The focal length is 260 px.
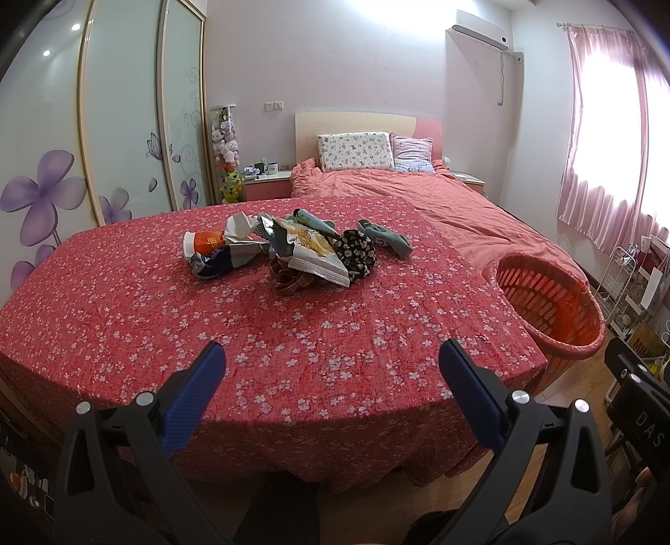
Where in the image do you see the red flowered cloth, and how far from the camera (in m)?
(293,336), 0.262 m

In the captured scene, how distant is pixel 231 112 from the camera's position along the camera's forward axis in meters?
1.88

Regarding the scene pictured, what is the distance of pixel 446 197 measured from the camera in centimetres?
157.1

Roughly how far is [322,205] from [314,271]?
36.0cm

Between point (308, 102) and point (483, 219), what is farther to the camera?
point (308, 102)

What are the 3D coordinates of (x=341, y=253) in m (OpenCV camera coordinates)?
(0.010, -0.028, 0.332)

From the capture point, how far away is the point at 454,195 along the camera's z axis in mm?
1613

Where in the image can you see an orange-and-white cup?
(210,247)

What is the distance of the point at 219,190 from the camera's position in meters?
2.20

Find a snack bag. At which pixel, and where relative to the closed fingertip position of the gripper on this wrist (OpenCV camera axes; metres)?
[312, 252], offset (-0.023, -0.060, 0.155)

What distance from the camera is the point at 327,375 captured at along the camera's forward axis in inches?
8.74

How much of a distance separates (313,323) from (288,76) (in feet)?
7.93

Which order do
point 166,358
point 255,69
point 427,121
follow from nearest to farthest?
point 166,358 < point 255,69 < point 427,121

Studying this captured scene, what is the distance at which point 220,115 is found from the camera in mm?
1785

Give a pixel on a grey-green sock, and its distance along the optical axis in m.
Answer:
(390,239), 0.393 m

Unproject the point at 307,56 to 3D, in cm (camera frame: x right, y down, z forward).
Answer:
(-23.5, -197.1, 170.7)

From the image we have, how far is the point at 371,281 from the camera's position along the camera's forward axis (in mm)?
346

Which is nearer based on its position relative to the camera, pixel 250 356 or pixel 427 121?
pixel 250 356

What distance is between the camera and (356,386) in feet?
0.69

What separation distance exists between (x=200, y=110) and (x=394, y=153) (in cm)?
183.5

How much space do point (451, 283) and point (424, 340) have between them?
126 mm
